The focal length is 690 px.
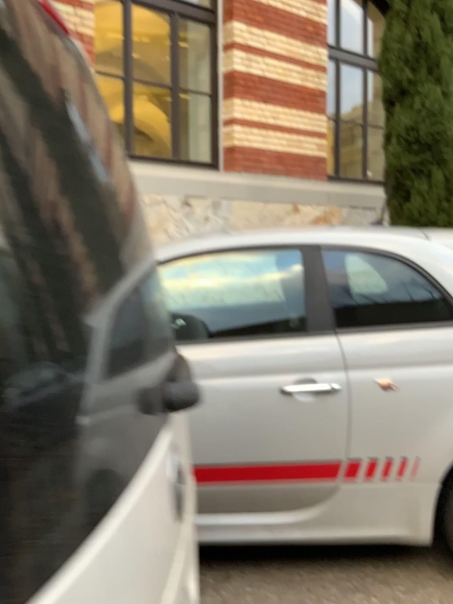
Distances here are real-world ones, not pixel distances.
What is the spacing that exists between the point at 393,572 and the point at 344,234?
140cm

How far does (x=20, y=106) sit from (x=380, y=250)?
2.43 metres

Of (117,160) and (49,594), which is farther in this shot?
(117,160)

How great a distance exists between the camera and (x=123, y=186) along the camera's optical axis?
0.98 m

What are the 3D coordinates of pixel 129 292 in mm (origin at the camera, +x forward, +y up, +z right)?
(889, 12, -125)

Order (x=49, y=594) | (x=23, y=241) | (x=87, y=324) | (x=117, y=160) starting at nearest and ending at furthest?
1. (x=49, y=594)
2. (x=23, y=241)
3. (x=87, y=324)
4. (x=117, y=160)

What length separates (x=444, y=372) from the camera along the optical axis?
109 inches

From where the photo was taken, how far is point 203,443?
2.78 meters

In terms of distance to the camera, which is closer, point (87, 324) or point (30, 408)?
point (30, 408)

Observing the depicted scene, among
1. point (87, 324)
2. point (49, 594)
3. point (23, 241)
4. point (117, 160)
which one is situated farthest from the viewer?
point (117, 160)

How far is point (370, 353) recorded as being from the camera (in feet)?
9.14

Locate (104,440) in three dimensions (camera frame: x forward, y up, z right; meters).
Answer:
(0.74, -0.15, -0.13)

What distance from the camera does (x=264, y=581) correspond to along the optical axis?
281cm

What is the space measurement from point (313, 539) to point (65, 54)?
245 cm

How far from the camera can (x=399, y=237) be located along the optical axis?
3038mm

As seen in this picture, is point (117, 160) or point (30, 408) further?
point (117, 160)

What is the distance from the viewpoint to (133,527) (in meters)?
0.78

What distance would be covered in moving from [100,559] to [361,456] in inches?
89.2

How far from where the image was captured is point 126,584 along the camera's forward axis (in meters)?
0.74

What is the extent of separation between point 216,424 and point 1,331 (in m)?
2.30

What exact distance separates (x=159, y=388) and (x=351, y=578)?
2.21 meters

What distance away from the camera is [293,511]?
9.24 ft

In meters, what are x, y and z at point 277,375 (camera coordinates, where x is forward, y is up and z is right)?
(2.77, -0.29, 0.20)
